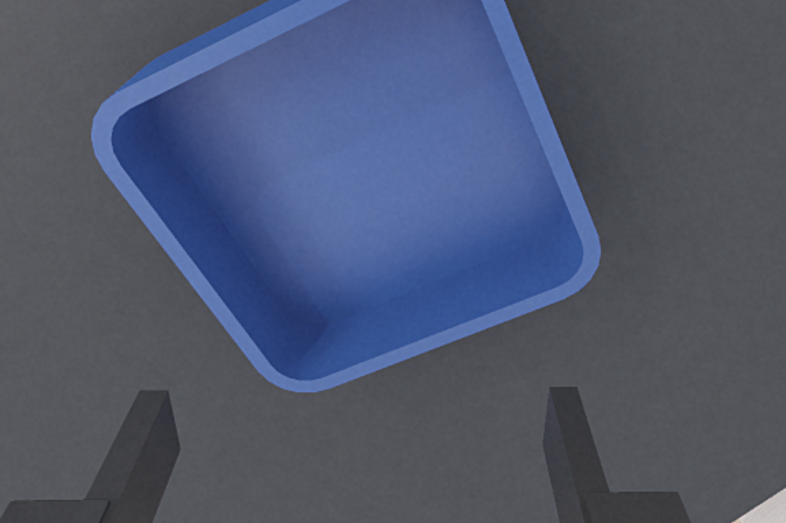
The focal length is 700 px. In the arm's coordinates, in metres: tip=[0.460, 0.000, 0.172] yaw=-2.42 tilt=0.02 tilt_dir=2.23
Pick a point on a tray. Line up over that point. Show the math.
Tray: pixel (356, 166)
Spot straight below the gripper: (385, 138)
Offset right in the image ≈ -0.012 m
Offset up in the image ≈ -0.012 m
Image right, in the arm's axes = (cos(yaw), sin(yaw)) = (cos(-2.42), sin(-2.42)) = (-0.751, -0.661)
Image up, in the arm's axes = (-sin(yaw), cos(yaw)) = (0.661, -0.751)
Move = offset right * image right + offset up * image up = -0.012 * (-0.751, -0.661) + (-0.012) * (0.661, -0.751) = (0.001, 0.017) m
Goal = tip + move = (0.460, 0.000) + (0.001, 0.017) = (0.461, 0.017) m
Length of the move = sqrt(0.001^2 + 0.017^2) = 0.017 m
Already lined up (within 0.02 m)? 0.017 < 0.02, so yes
